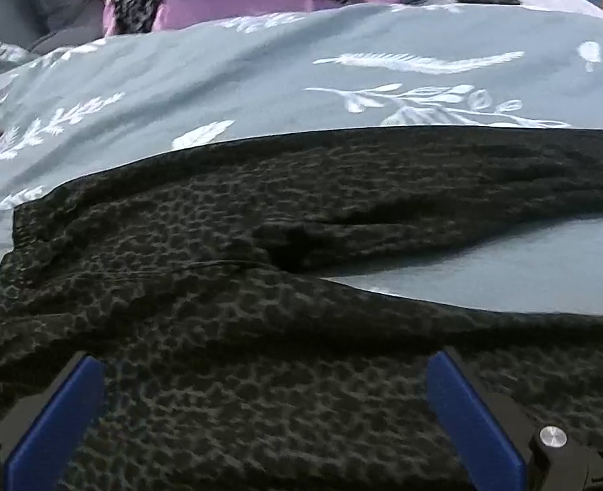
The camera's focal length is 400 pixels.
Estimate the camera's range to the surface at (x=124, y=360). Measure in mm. 246 millimetres
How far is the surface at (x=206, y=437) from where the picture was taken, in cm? 20.9 centimetres
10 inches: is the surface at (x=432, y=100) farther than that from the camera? Yep
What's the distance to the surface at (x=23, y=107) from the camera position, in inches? 20.5 inches
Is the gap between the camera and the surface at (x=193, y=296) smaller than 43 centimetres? Yep
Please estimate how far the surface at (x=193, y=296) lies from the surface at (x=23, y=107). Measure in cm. 53.1 centimetres
